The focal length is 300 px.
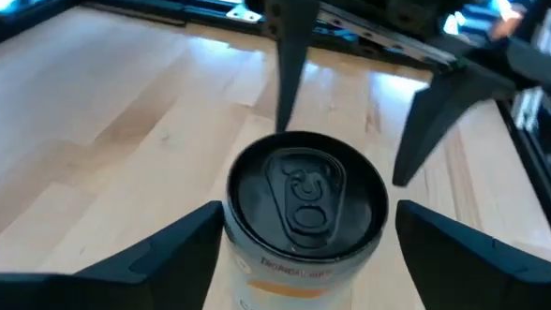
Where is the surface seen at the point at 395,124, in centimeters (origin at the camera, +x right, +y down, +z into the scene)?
(15.1, -3.9, 38.0)

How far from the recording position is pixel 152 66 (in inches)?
16.66

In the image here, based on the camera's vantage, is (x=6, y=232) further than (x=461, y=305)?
Yes

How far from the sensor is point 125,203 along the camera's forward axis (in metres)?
0.267

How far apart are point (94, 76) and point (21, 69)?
91mm

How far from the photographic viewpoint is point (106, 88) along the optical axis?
1.243 feet

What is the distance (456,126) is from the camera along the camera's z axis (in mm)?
389

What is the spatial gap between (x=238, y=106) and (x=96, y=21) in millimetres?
321

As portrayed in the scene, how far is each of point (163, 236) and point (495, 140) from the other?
0.429 m

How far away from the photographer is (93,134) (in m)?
0.323

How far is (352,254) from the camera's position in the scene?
0.300 ft

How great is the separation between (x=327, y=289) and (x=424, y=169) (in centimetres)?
27.6

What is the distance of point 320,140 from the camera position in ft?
0.386

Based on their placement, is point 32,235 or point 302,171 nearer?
point 302,171

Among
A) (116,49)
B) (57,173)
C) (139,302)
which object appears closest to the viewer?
(139,302)

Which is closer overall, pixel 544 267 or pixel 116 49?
pixel 544 267

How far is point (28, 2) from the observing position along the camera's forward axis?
47.6cm

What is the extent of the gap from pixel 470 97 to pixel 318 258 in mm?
141

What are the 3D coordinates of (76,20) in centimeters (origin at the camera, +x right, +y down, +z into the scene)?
(-32.5, -22.0, 49.6)

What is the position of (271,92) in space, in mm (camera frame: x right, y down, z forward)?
(-5, -83, 403)

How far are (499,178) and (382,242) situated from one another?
176mm

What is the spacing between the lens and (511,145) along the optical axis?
1.219 feet

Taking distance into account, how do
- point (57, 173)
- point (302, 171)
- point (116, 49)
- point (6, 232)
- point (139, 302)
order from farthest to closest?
point (116, 49) → point (57, 173) → point (6, 232) → point (302, 171) → point (139, 302)
